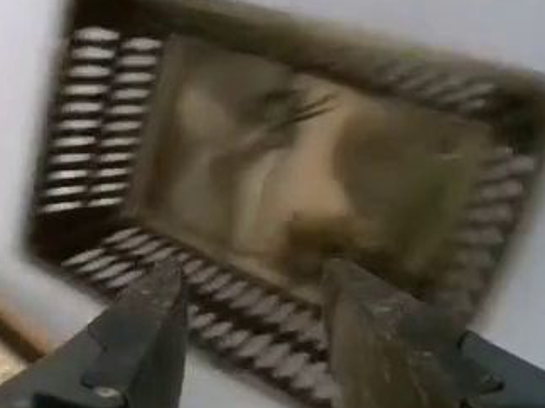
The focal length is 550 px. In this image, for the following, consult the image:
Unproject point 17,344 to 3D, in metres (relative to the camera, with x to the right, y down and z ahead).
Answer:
(-0.129, 0.072, 0.261)

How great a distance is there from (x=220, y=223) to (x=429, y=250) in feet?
0.258

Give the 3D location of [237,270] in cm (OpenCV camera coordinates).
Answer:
(-1.5, 2.7, 22.0)

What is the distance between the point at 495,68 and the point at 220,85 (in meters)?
0.107

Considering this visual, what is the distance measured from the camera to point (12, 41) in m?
0.247

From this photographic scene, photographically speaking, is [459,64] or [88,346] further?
[459,64]

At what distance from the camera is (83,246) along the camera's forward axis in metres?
0.209

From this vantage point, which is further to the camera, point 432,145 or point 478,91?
point 432,145

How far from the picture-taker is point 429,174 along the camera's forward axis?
194 mm

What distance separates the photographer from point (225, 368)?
17.6 cm

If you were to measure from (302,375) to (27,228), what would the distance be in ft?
0.364

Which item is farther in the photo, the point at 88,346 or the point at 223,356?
the point at 223,356

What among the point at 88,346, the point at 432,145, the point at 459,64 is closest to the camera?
the point at 88,346

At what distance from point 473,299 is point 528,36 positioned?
8.6 centimetres

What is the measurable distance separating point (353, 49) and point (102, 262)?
121 mm

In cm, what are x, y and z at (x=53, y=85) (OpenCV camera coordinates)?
(-7.5, -4.1, 17.8)

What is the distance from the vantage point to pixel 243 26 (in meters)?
0.161

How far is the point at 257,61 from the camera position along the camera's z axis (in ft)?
0.680

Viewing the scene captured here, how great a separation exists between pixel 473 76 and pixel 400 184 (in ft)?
0.215

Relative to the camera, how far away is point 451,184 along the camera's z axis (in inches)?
7.58

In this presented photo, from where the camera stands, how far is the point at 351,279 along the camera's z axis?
0.096 metres

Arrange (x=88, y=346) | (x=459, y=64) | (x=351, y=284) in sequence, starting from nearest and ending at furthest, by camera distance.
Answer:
(x=88, y=346), (x=351, y=284), (x=459, y=64)

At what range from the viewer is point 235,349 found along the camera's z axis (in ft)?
0.596
